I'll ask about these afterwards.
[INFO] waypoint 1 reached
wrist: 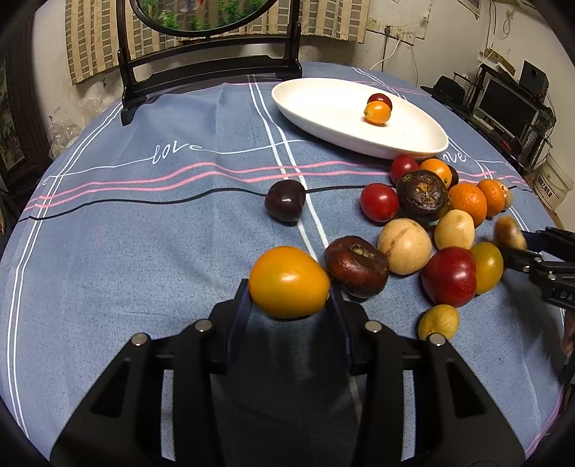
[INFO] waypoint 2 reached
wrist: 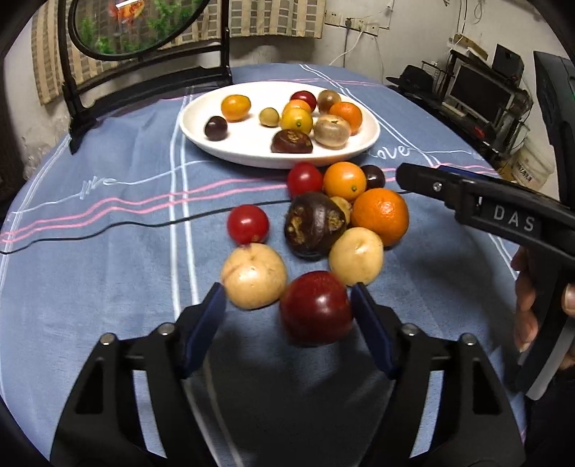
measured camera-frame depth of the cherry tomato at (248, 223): 0.143m
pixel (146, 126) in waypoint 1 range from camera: 0.252m
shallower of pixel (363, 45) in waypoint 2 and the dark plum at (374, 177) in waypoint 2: the dark plum at (374, 177) in waypoint 2
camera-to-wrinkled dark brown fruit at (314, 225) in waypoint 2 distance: 0.134m
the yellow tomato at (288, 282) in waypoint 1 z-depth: 0.096m
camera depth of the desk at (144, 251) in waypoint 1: 0.130m
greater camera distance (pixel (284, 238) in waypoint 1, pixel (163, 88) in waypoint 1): pixel (163, 88) in waypoint 1
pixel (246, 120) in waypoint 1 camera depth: 0.246m
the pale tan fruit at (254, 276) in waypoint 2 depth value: 0.116m
